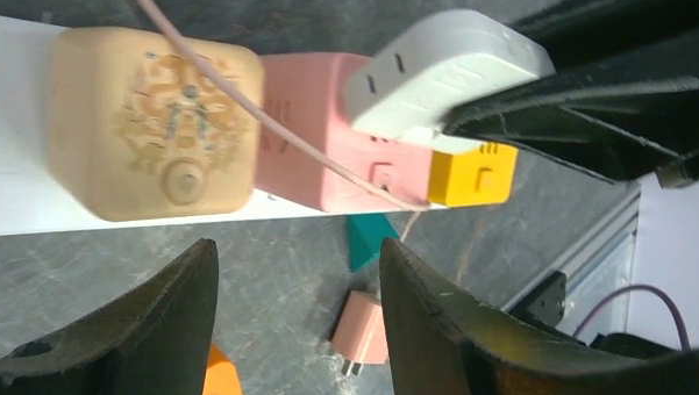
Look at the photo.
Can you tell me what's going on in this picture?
Black gripper fingers reach over a grey speckled surface holding a row of tan, pink and yellow blocks, a white block-like object, a thin pinkish cord and a small pink plug.
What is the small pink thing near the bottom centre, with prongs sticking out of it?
A pink plug
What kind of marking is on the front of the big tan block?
A faded, ornate golden-brown design
I wonder if the point at x=284, y=116 is further away from the camera than the point @ x=151, y=126.
Yes
